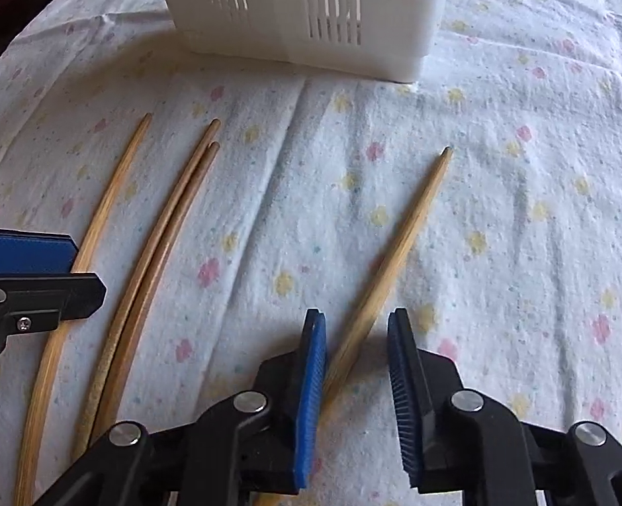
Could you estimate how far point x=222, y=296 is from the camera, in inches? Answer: About 5.6in.
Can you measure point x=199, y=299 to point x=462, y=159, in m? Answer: Best guess: 0.116m.
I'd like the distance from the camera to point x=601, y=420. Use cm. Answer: I'd estimate 10.5cm.
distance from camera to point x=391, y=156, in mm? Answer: Looks like 158mm.
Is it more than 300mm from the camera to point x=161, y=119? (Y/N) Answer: N
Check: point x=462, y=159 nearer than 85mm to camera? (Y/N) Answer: N
